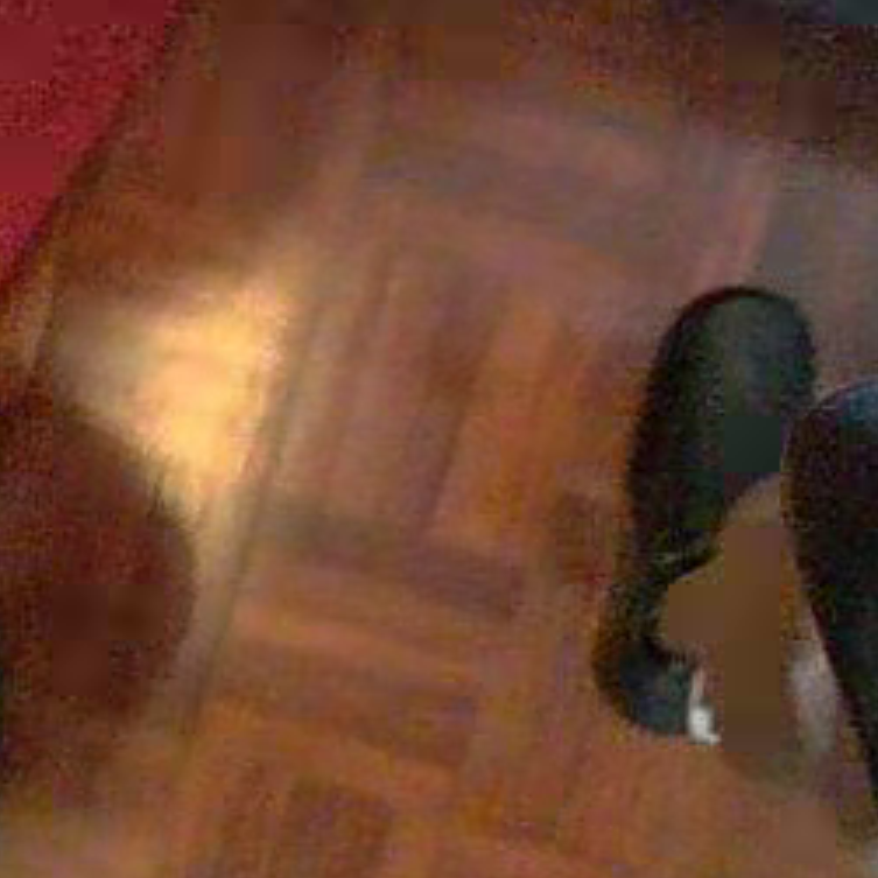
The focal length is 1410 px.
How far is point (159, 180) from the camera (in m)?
0.65
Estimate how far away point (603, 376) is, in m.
0.64
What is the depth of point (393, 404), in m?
0.65
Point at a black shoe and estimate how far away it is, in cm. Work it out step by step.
Pixel: (732, 379)
Edges: (623, 715), (761, 292)
Span in pixels = sqrt((761 - 623)^2 + (715 - 292)^2) = 445 px
Actual span: about 19.8 cm
Distance = focal length * actual span / span in pixels = 1410 * 19.8 / 445 = 62.7 cm
